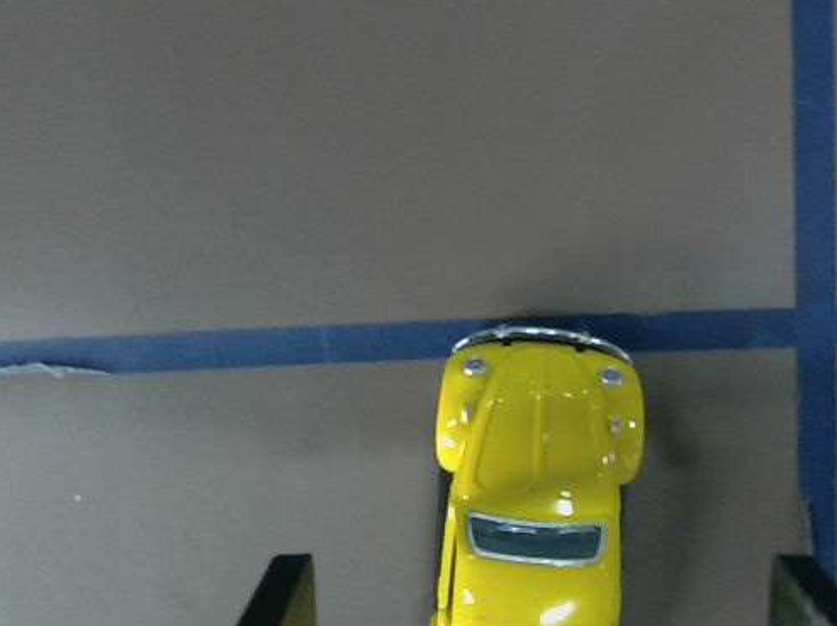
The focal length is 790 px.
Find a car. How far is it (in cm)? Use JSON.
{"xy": [542, 411], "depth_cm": 16.5}
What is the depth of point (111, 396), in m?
0.200
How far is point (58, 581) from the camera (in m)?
0.206
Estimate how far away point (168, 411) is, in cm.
20.0
